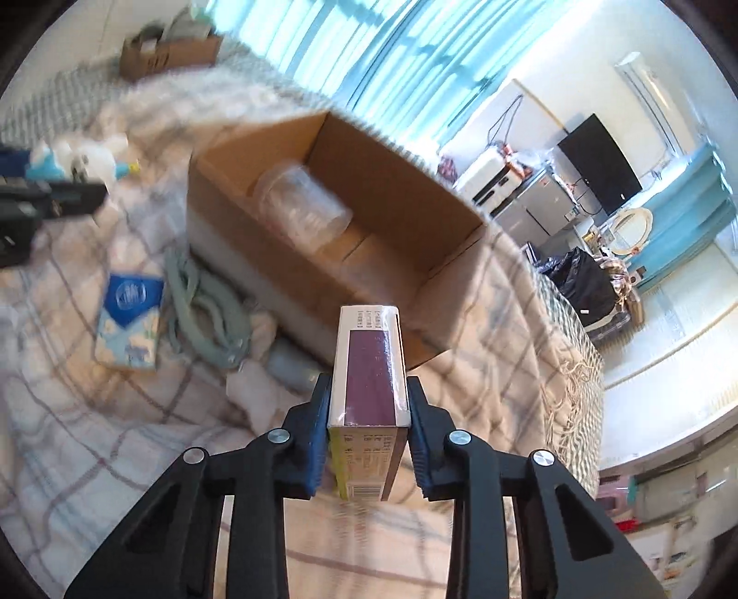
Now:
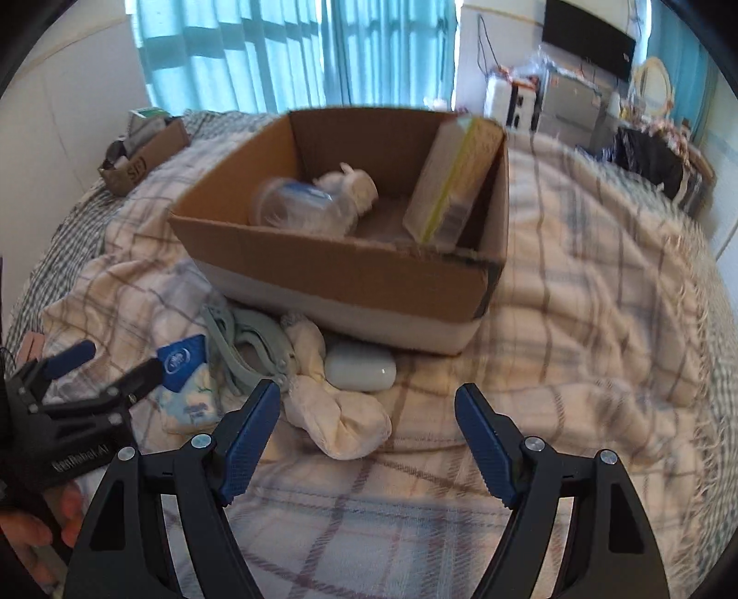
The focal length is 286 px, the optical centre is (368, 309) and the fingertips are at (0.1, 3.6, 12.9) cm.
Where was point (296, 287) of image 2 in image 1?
[268, 278]
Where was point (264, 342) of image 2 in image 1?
[224, 316]
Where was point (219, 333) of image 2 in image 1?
[180, 286]
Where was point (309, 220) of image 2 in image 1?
[299, 219]
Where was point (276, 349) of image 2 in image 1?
[236, 328]
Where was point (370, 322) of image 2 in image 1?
[315, 335]
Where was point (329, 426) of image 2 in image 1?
[265, 413]
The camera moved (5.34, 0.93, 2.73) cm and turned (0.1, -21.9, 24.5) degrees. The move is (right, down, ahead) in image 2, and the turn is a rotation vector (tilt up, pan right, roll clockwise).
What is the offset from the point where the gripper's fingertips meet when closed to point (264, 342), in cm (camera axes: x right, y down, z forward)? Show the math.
In image 1: (224, 316)
Lens distortion: too large to triangulate
Estimated depth ≈ 18.5 cm
Right of the camera ≈ -7.0 cm
Down from the camera ≈ 2.3 cm
From the fingertips = (right, down, depth) - fingertips = (-7.0, 2.3, 18.5) - (0.1, 3.6, 12.9) = (-7.1, -1.3, 5.6) cm
Between the fingers? no
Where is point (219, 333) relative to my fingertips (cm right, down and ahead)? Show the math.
In image 1: (180, 286)
Lens distortion: too large to triangulate
Estimated depth ≈ 20.3 cm
Right of the camera ≈ -11.7 cm
Down from the camera ≈ 1.9 cm
From the fingertips = (right, down, depth) - fingertips = (-11.7, 1.9, 20.3) - (0.1, 3.6, 12.9) = (-11.8, -1.7, 7.4) cm
Between the fingers? no
